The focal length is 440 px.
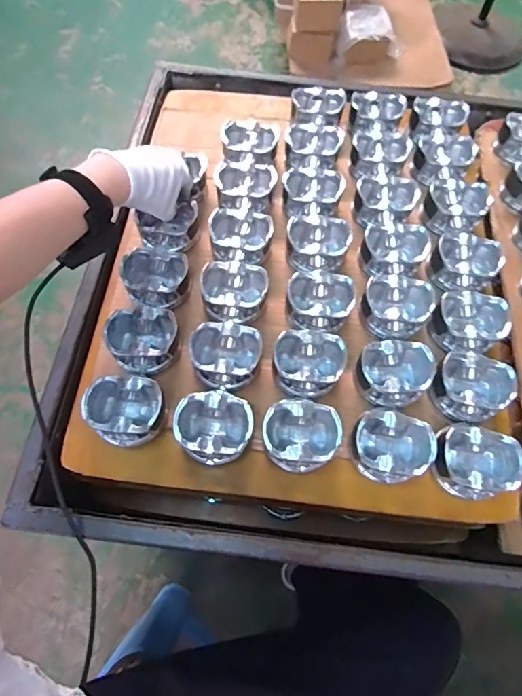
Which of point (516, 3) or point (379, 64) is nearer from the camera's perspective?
point (379, 64)

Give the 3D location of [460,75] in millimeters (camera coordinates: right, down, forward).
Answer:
(836, -1144, 1814)

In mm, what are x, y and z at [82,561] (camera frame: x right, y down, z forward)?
(-416, 495, 1024)

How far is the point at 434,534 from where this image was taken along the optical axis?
1.879ft

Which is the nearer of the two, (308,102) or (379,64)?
(308,102)

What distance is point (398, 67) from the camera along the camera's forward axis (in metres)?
1.58

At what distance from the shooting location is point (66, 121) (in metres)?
1.64

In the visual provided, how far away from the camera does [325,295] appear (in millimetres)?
554

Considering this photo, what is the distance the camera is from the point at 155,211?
0.52 meters

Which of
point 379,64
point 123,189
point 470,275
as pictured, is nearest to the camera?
point 123,189

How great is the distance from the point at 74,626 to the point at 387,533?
75.9 centimetres

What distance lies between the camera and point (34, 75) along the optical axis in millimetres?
1687

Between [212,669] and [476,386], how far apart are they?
0.44 meters

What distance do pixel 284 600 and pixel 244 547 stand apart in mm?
628

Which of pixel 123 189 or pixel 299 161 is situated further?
pixel 299 161

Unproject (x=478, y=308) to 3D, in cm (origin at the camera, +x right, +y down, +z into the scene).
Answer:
(26.7, -4.9, 54.0)

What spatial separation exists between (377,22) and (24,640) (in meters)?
2.08

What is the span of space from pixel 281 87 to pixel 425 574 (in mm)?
759

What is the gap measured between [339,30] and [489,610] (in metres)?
1.82

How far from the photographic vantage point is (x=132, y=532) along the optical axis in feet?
1.47

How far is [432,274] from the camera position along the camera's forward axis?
0.59m

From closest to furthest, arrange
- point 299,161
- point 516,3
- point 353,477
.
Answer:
point 353,477, point 299,161, point 516,3

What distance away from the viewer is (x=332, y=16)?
1.49m
